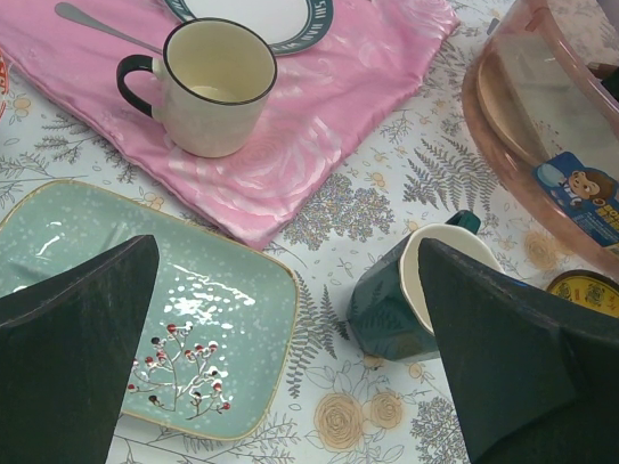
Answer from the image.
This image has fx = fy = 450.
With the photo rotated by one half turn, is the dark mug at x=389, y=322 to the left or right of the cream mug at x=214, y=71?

Left.

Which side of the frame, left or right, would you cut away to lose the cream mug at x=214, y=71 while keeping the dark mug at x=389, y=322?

Left.

